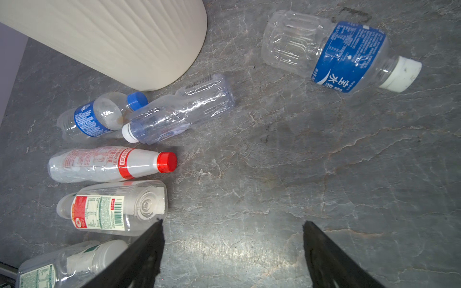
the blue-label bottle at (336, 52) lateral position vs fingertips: Right: 11.1 centimetres
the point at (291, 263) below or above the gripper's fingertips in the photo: Below
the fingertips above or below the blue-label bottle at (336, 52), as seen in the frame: Below
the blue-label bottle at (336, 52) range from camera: 17.0 centimetres
